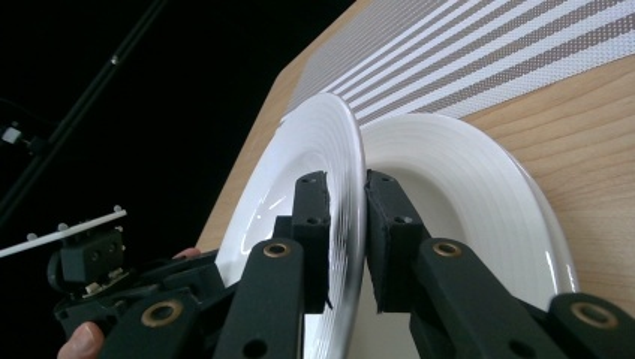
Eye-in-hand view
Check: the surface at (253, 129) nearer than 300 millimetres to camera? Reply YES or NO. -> NO
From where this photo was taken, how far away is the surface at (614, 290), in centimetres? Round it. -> I'd estimate 11 centimetres.
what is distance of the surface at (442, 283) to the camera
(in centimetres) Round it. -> I'd estimate 6 centimetres.
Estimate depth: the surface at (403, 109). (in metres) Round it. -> Looks like 0.27 metres.
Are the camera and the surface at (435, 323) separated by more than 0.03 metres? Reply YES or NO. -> YES
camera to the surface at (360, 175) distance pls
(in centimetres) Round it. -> Looks like 10 centimetres.
